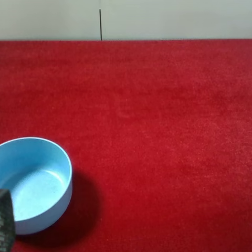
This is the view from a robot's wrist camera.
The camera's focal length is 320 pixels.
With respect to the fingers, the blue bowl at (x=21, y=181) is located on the left.
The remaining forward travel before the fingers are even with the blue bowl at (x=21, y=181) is 26.7 cm.
